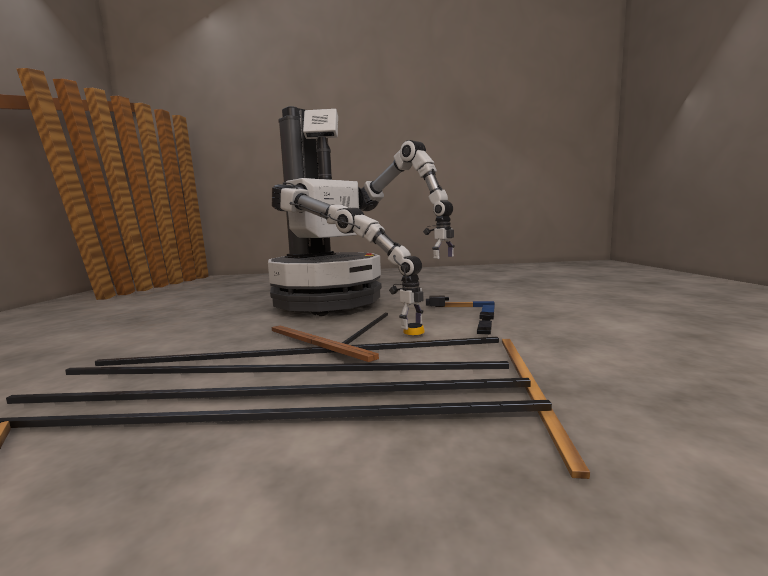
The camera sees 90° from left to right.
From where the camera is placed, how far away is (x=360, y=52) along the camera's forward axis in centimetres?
313.1

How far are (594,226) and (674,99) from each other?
3.540 feet

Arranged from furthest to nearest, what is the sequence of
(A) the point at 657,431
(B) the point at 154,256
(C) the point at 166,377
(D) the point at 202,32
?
(D) the point at 202,32 > (B) the point at 154,256 > (C) the point at 166,377 > (A) the point at 657,431

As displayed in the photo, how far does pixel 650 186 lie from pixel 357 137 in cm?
232.8

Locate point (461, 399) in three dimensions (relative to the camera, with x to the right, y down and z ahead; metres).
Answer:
(0.184, 0.264, 0.905)

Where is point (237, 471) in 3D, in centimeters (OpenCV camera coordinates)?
(-25.7, 32.2, 67.2)

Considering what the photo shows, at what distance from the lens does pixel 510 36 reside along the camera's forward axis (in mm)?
3121

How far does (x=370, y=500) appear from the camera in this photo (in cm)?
58.9

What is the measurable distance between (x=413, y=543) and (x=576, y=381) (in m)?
0.660

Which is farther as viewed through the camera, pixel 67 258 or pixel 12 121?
pixel 67 258

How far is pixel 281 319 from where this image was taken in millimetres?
1739

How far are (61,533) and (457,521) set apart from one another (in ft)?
1.861

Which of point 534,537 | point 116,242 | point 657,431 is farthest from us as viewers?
point 116,242

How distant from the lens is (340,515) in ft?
1.842

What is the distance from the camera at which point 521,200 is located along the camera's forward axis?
334.9 cm

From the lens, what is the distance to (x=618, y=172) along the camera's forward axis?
3.275 m

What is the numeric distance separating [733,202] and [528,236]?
1397mm

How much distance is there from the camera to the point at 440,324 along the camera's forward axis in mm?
1553

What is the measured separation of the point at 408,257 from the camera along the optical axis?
1.359 metres

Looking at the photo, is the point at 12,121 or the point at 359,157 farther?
the point at 359,157

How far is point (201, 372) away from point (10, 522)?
22.33 inches

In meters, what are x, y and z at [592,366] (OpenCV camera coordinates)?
(0.583, 0.219, 1.069)
